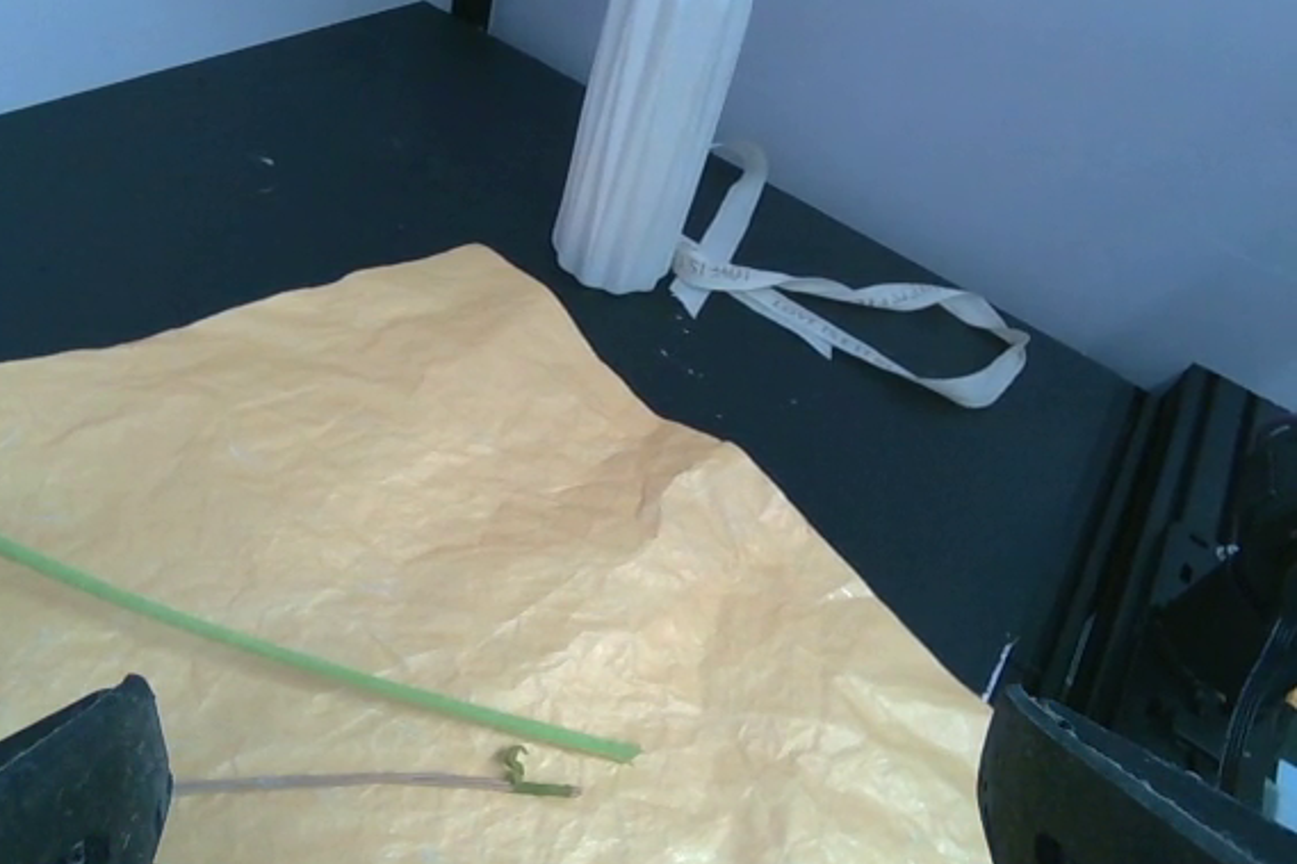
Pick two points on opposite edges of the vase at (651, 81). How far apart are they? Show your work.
True size ≈ 7.7 cm
Opposite edges: (594, 67), (724, 101)
Size in pixels = √((724 − 594)² + (101 − 67)²) = 134 px
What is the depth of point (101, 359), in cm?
46.2
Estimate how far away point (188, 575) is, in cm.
38.9
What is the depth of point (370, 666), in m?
0.377
